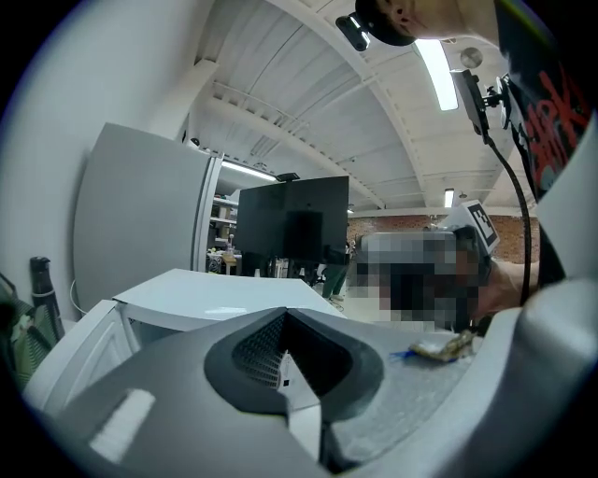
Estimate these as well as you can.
What depth does the camera see the surface at (404, 133) at?
Answer:
1.42 metres
The surface at (256, 189) and the surface at (363, 183): which one is nearer to the camera?
Answer:
The surface at (256, 189)
Given the surface at (244, 180) and the surface at (299, 108), return the one closer to the camera.
Answer:
The surface at (299, 108)
Hey, which is nearer the camera, the surface at (209, 161) or the surface at (291, 169)?
Answer:
The surface at (209, 161)
Taking depth into account, what's the distance between the surface at (291, 169) and the surface at (299, 108)?
Answer:
1.84 metres
